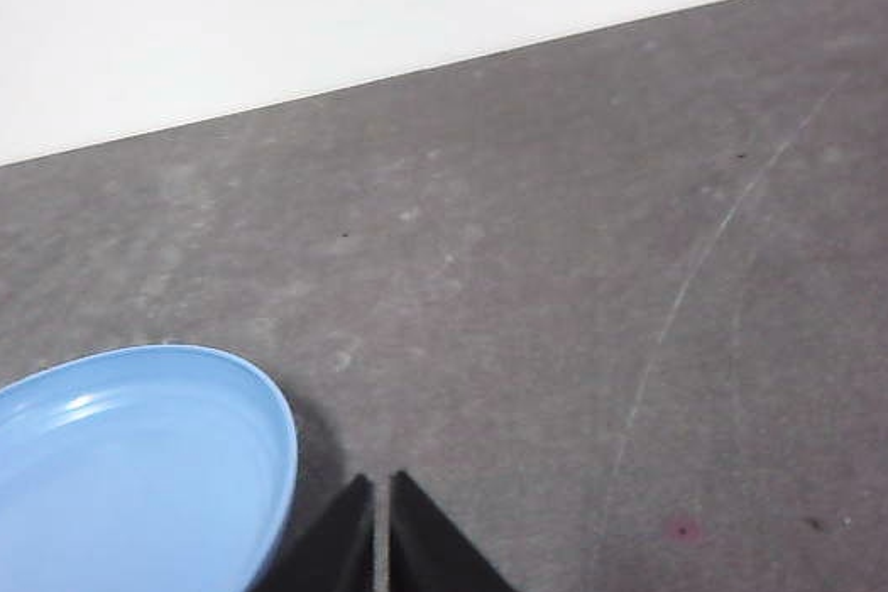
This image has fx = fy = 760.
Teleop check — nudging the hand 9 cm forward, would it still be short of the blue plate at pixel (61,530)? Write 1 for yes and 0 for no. 1
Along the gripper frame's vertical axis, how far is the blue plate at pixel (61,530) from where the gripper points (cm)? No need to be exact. down: 12 cm
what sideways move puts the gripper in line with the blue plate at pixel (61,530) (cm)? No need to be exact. left: 13 cm
